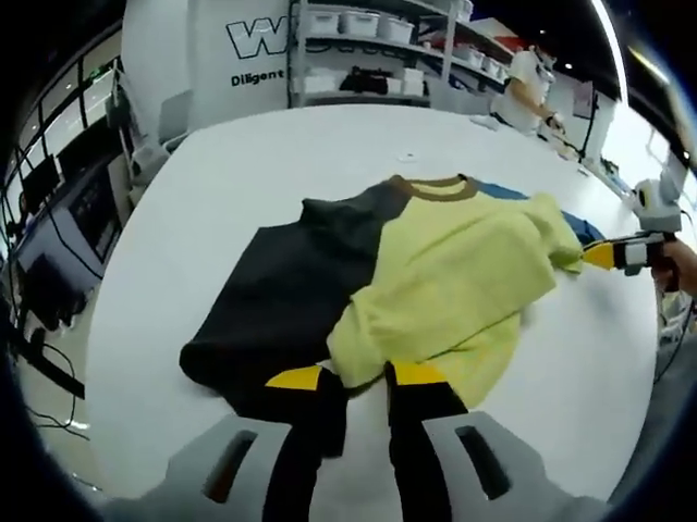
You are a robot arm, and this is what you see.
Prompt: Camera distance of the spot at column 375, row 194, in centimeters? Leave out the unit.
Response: 24.2

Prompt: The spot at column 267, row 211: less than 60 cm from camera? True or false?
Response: true

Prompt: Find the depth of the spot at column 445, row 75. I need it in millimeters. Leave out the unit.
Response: 1683

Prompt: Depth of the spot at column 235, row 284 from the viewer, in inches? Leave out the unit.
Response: 5.8

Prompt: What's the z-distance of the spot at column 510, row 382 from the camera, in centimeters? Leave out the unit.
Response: 11.5

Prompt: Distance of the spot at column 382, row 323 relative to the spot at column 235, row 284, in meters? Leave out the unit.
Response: 0.103

